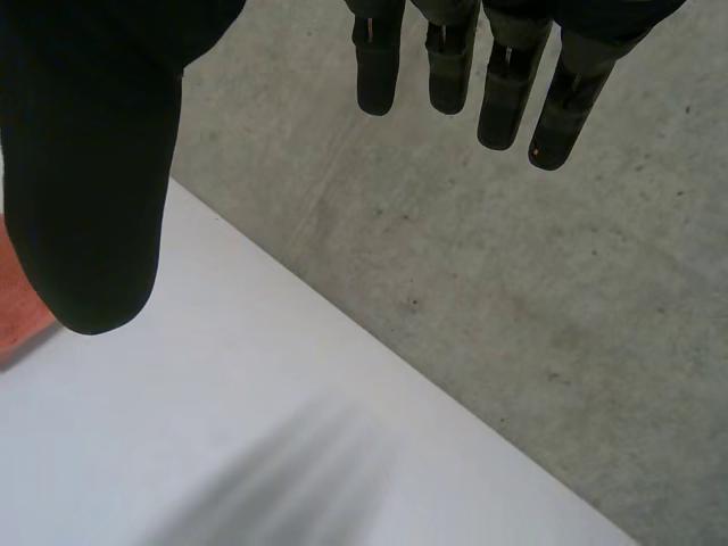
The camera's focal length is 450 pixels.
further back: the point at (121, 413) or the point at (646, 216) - the point at (646, 216)
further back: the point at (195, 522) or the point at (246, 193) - the point at (246, 193)
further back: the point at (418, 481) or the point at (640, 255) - the point at (640, 255)
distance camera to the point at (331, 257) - 669 millimetres
